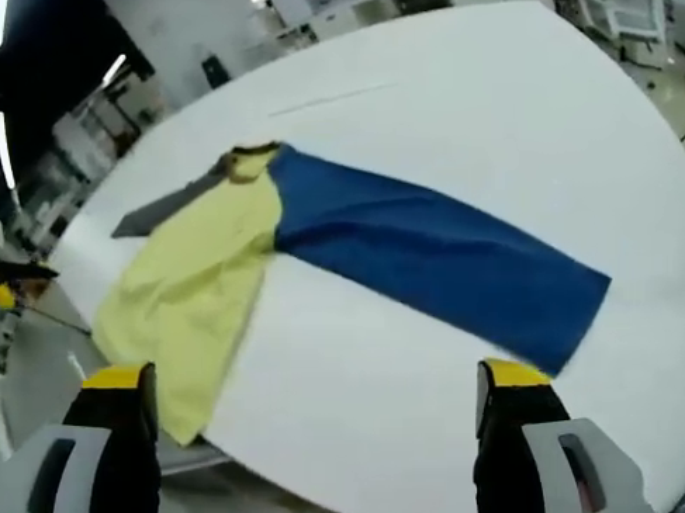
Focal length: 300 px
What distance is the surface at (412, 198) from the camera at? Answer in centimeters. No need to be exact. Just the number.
28
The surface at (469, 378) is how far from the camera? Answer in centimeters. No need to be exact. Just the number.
17
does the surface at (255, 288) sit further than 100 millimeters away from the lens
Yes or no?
yes
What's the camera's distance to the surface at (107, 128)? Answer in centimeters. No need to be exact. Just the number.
393
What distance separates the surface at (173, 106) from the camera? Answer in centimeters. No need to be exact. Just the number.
271
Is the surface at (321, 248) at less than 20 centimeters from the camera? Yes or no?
no
